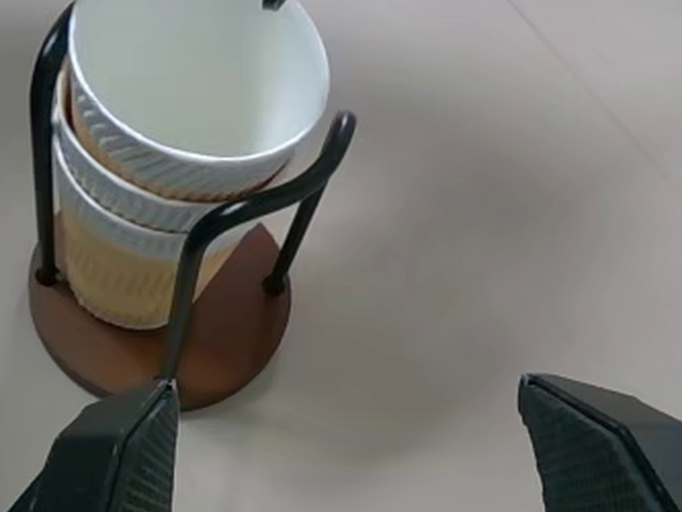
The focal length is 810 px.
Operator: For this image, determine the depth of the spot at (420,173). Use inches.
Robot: About 16.1 inches.
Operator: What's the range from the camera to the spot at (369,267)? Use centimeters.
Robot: About 36.7 centimeters.
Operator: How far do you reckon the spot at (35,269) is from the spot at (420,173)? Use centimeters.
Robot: About 19.3 centimeters.
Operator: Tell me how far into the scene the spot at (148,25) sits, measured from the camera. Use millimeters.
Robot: About 223 millimeters.
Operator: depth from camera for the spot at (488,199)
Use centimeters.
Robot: About 41.4 centimeters.
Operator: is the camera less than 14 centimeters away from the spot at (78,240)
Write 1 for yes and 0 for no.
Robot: 0
